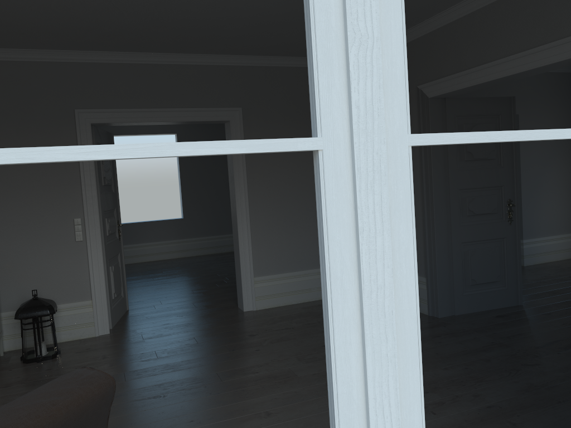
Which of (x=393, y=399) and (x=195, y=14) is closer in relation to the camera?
(x=393, y=399)

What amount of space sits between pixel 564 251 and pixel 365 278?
24.4ft

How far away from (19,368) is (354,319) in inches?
166

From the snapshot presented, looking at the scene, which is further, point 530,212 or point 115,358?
point 530,212

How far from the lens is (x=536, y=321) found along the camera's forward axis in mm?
4404

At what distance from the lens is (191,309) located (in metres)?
5.63

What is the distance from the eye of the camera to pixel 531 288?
5568 millimetres

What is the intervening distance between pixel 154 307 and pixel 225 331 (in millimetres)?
1508

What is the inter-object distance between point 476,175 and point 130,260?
680cm

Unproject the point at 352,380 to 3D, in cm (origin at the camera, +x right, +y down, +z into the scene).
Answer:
(10, 25, 73)

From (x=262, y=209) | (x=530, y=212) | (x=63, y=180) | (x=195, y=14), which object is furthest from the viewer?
(x=530, y=212)

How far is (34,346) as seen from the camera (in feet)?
13.7

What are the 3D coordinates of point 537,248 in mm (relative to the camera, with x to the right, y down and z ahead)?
(3504, 521, 6867)

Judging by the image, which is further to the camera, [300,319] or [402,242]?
[300,319]

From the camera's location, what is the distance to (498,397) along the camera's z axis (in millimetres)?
3015

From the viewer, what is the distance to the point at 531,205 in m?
6.85

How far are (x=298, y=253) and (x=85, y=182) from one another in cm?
237

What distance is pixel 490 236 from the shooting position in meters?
4.81

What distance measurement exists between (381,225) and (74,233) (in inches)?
181

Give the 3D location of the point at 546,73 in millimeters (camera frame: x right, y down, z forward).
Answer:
(3617, -1909, 6861)

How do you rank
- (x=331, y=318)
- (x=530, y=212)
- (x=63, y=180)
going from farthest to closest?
(x=530, y=212), (x=63, y=180), (x=331, y=318)

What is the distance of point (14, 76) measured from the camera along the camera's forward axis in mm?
4529

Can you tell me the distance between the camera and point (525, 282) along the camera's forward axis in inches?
230
